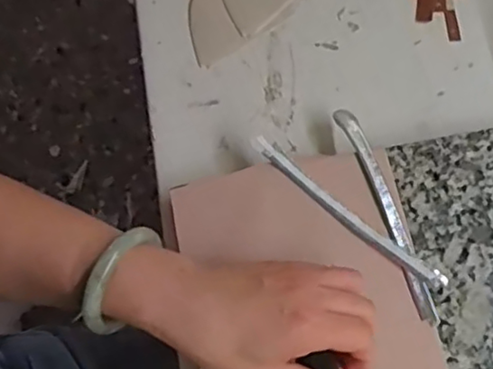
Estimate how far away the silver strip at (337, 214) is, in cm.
43.5
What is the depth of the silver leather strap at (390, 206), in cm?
43.8
